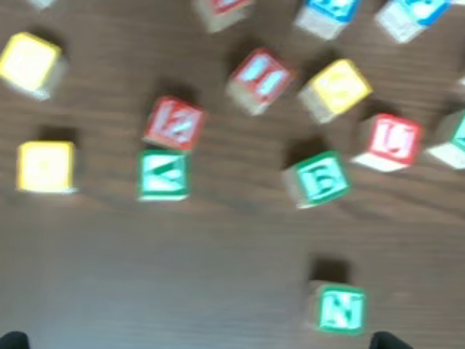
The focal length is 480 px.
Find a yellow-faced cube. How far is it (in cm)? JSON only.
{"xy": [46, 156], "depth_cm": 30.5}
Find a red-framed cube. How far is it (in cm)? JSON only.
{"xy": [176, 119], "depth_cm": 31.4}
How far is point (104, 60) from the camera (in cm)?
34.5
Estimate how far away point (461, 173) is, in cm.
35.6
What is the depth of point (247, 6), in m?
0.337
